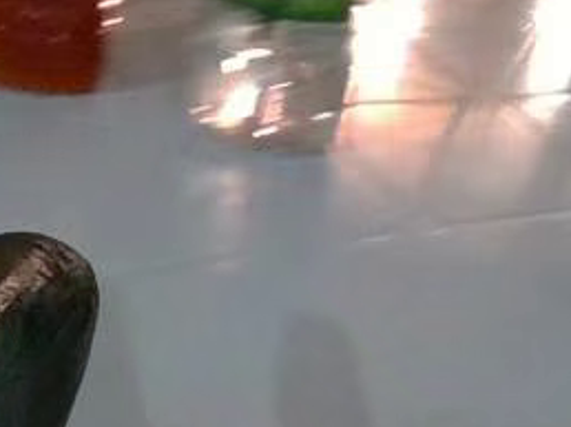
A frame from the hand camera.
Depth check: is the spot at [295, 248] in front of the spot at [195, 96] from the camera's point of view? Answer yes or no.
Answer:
yes
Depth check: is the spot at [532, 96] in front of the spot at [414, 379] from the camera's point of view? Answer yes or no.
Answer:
no
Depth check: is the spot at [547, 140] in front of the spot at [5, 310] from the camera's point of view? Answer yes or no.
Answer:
no
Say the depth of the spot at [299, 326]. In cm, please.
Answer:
The camera is 23.1 cm from the spot at [299, 326].
